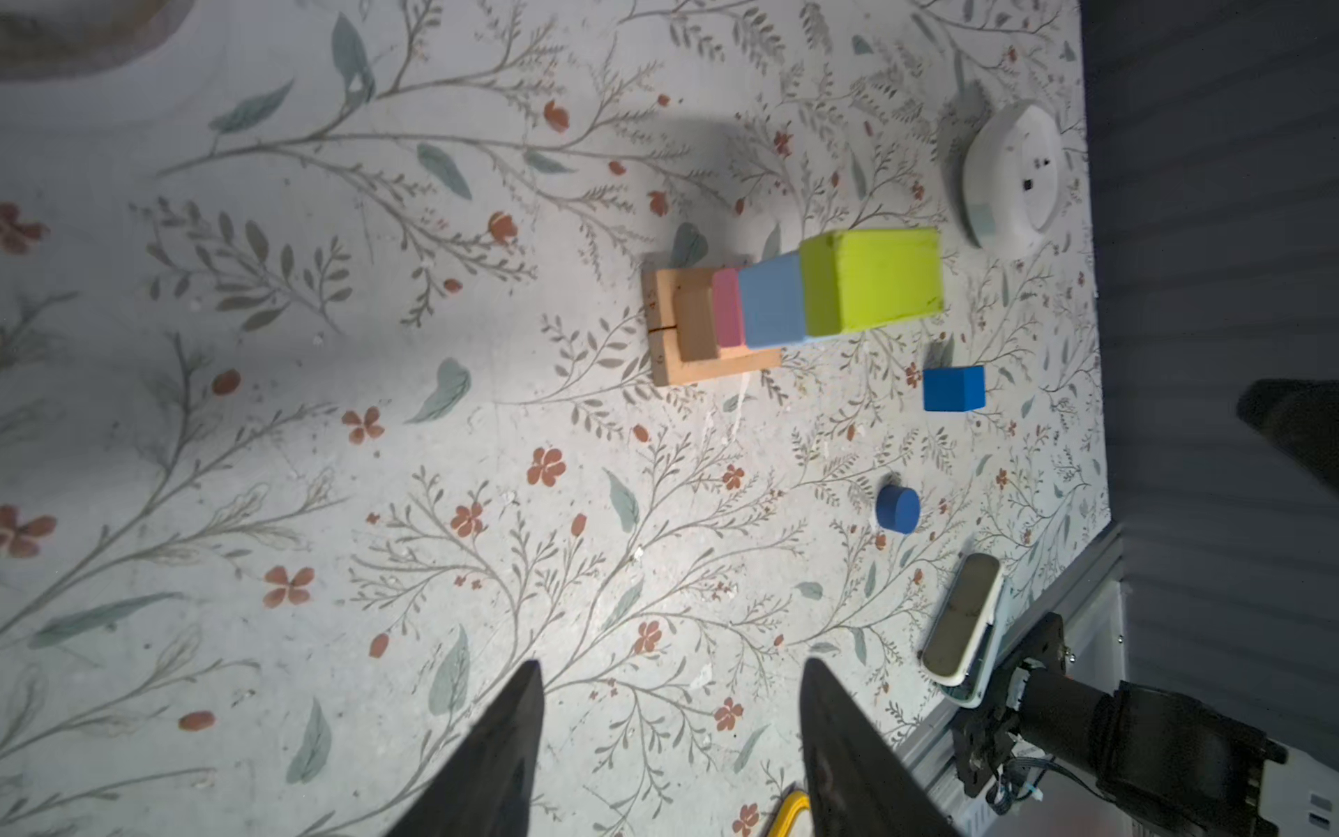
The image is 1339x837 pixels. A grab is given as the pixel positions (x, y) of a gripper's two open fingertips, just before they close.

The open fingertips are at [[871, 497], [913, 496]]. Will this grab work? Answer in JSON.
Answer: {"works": true}

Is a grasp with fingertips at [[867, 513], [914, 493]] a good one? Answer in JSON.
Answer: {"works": true}

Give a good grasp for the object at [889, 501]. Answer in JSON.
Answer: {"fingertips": [[886, 546], [897, 469]]}

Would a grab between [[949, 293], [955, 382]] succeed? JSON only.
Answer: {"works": false, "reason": "finger_hits_object"}

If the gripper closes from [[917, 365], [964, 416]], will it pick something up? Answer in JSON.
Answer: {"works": true}

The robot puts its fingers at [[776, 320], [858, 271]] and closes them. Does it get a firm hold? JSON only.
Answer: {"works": false, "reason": "too_narrow"}

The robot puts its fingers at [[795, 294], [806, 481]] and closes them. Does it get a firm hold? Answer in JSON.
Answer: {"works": false, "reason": "finger_hits_object"}

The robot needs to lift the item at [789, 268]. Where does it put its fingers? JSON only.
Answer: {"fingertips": [[812, 220], [826, 365]]}

